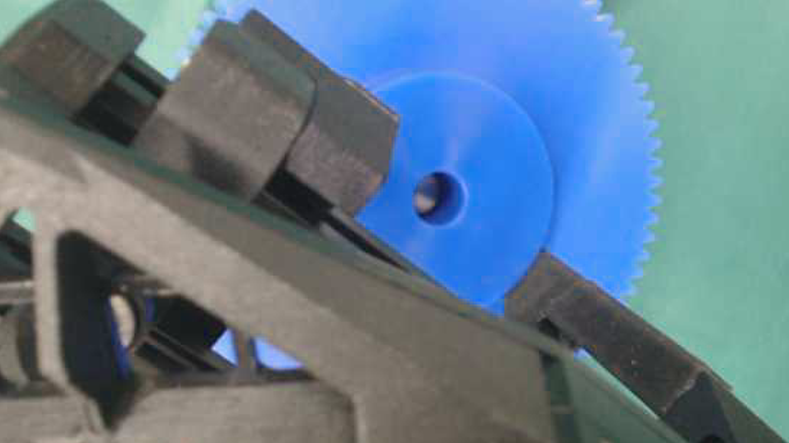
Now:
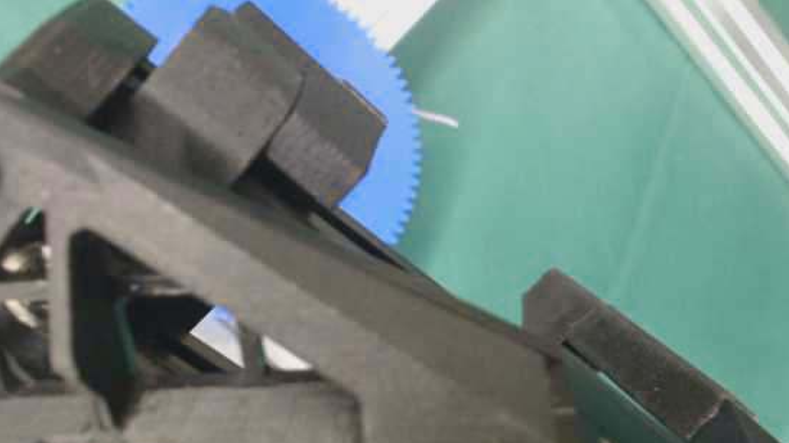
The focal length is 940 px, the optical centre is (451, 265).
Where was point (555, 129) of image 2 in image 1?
[673, 10]
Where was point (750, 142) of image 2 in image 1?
out of view
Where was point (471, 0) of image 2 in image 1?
out of view
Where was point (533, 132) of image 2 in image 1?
[644, 17]
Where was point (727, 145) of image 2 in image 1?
out of view
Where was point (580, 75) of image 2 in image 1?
out of view
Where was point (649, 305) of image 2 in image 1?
out of view
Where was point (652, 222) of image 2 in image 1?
out of view
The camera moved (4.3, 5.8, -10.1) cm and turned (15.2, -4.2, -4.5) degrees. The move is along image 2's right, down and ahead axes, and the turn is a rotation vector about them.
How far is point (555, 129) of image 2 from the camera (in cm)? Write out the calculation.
Match in image 1: (673, 10)
Lens distortion: small
With the camera's turn undone = (673, 10) rotated by (-15.2, 4.2, 4.5) degrees = (748, 283)
Disparity in x = 748 − 555 = 193 px
Pixels from centre = 748 − 451 = 297 px
Depth = (focal length × move right − pixels from centre × move ahead) / disparity = (940 × 4.3 − 297 × (-10.1)) / 193 = (4042 − (-2999.7)) / 193 = 7041.7 / 193 = 36.5 cm
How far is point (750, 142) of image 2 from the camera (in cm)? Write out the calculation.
Match in image 1: out of view, so can't triangulate
Depth ≈ 36.5 cm
